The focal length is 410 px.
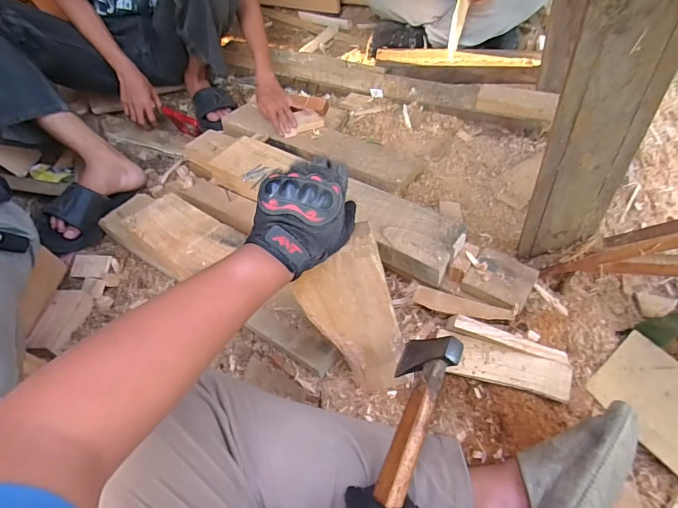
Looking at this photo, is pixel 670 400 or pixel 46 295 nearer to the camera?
pixel 670 400

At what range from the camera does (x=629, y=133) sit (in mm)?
501

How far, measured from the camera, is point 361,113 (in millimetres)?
1164

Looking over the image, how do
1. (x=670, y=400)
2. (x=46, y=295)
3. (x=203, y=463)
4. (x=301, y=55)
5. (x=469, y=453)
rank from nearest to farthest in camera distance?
(x=203, y=463), (x=469, y=453), (x=670, y=400), (x=46, y=295), (x=301, y=55)

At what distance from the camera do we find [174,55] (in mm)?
1169

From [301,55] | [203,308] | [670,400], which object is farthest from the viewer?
[301,55]

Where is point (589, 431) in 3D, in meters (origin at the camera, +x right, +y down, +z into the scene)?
(0.312, 0.221, 0.483)

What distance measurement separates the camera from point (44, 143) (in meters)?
1.010

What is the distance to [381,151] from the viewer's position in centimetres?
99.9

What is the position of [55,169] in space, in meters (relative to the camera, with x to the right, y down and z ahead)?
(-0.706, -0.213, 1.069)

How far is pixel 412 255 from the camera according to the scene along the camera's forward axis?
0.698 m

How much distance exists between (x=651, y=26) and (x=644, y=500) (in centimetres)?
62.2

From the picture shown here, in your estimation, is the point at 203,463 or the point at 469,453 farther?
the point at 469,453

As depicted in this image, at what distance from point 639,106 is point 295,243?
0.449m

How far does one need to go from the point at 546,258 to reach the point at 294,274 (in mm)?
495

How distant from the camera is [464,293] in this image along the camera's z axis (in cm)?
70.1

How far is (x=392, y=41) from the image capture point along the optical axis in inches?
55.30

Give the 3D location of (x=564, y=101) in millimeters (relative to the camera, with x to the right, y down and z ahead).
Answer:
(295, -198, 509)

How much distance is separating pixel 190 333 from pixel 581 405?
60.1 centimetres

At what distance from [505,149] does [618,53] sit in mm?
720

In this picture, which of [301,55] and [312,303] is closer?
[312,303]

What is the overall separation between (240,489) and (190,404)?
0.104 metres

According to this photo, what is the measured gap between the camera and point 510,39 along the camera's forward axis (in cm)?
141.1
